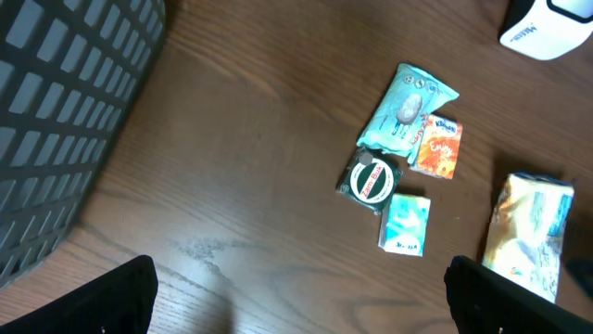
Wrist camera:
The small orange packet near (435,162) measures five centimetres across.
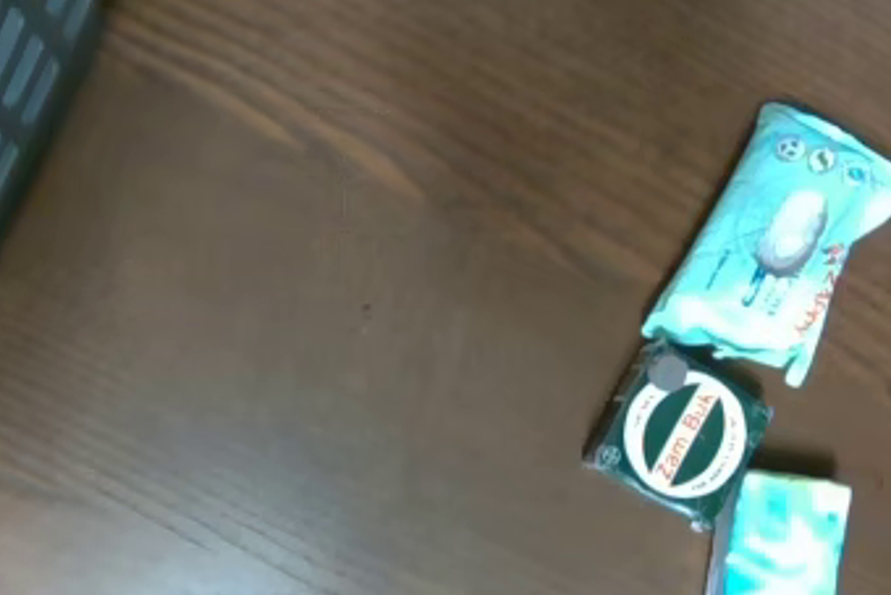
The green packet near (677,433) measures seven centimetres across.
